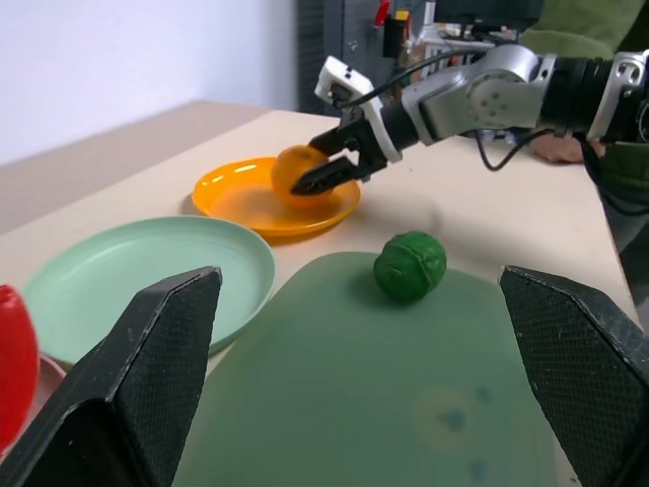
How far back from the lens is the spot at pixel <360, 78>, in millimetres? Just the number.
376
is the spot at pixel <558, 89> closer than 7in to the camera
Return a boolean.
False
